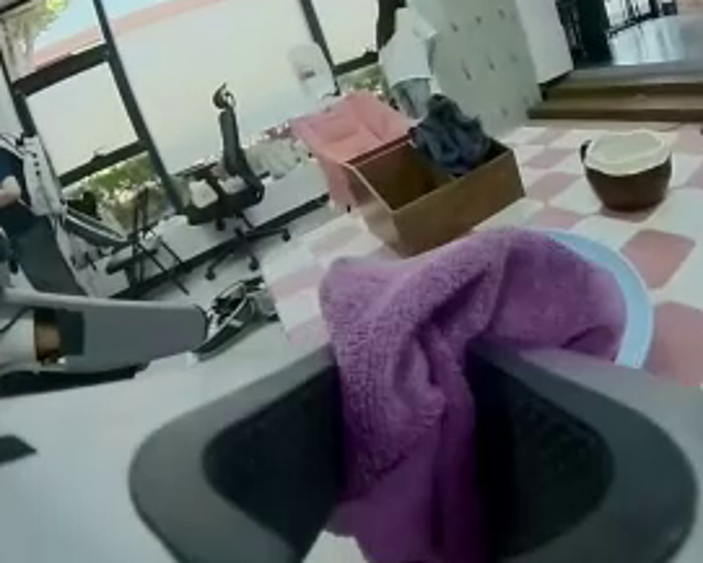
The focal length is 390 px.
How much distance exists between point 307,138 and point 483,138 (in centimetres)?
189.9

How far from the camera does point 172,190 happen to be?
319.3 centimetres

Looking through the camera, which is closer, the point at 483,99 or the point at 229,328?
the point at 229,328

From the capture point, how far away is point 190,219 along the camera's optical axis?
2.713 metres

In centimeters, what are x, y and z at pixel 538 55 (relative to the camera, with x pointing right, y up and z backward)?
(174.9, 205.7, -297.0)

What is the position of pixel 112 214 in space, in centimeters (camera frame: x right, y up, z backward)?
(-202.3, 45.5, -315.5)

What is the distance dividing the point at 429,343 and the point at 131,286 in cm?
346.6

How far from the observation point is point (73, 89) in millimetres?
2699

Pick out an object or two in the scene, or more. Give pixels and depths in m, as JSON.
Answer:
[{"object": "soft purple terry cloth", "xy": [439, 367], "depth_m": 0.094}]

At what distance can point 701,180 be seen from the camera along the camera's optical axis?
13.10 inches

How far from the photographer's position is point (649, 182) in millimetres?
327

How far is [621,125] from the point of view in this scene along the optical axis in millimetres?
2310

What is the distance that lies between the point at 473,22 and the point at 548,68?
3.264ft

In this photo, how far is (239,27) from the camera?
283.1 cm

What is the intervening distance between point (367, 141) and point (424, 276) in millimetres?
2342

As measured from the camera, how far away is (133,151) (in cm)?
301.9

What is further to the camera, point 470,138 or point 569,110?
point 569,110

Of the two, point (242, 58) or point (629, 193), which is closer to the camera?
point (629, 193)
